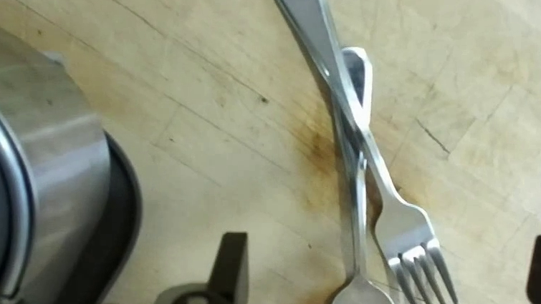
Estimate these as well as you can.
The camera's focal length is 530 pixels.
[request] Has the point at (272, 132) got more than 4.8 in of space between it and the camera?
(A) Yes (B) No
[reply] A
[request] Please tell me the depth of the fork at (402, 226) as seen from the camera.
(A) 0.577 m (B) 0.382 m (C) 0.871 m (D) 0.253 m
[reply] D
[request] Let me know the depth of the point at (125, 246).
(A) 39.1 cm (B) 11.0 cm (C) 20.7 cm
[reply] C
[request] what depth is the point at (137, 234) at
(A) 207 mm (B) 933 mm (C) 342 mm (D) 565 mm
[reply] A
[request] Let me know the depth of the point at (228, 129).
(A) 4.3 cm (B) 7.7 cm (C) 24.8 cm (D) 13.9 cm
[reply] C
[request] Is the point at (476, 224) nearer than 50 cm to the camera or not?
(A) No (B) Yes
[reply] B
